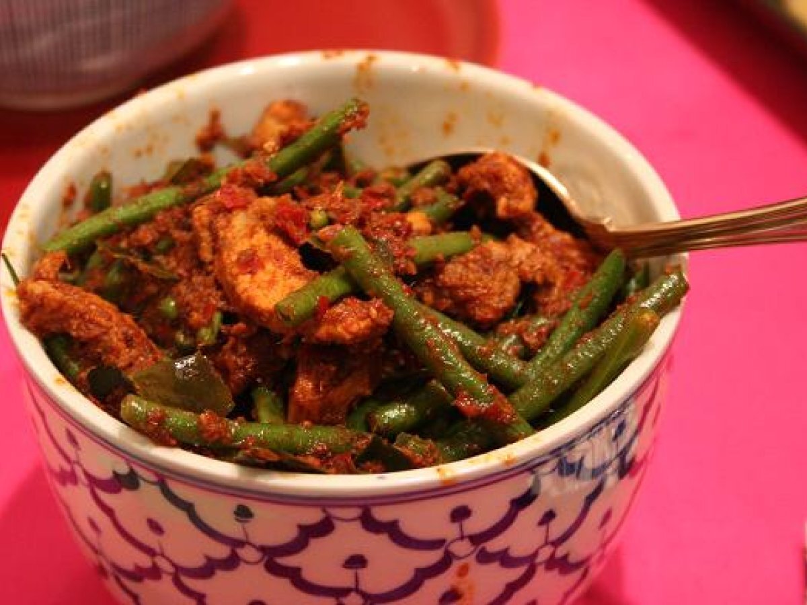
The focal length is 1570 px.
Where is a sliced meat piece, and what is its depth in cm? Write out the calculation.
Position in the image: (86, 323)
Edge pixels: (17, 289), (157, 359)
Size in the image = √((157 − 17)² + (359 − 289)²) = 157 px
Real size ≈ 3.1 cm
Depth = focal length × real size / size in the image = 1570 × 3.1 / 157 = 31.0 cm
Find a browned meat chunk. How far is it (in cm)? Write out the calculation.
Position in the image: (250, 254)
Edge pixels: (218, 194), (284, 330)
Size in the image = √((284 − 218)² + (330 − 194)²) = 151 px
Real size ≈ 3.0 cm
Depth = focal length × real size / size in the image = 1570 × 3.0 / 151 = 31.2 cm
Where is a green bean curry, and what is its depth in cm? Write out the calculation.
Position in the image: (335, 302)
Edge pixels: (21, 288), (670, 307)
Size in the image = √((670 − 21)² + (307 − 288)²) = 649 px
Real size ≈ 13.1 cm
Depth = focal length × real size / size in the image = 1570 × 13.1 / 649 = 31.7 cm
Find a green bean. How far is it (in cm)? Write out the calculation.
Position in the image: (208, 184)
Edge pixels: (46, 249), (363, 111)
Size in the image = √((363 − 46)² + (249 − 111)²) = 346 px
Real size ≈ 7.6 cm
Depth = focal length × real size / size in the image = 1570 × 7.6 / 346 = 34.5 cm
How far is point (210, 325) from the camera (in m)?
0.32
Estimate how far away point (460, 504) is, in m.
0.28
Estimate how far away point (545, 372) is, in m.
0.31
